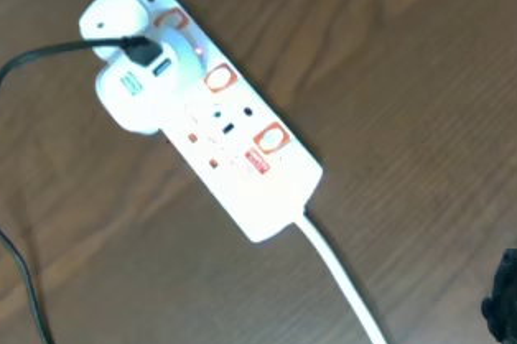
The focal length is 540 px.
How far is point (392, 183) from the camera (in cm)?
35.3
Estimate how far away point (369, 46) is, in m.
0.371
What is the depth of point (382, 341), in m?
0.338
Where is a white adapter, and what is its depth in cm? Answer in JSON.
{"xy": [186, 97], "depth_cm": 35.7}
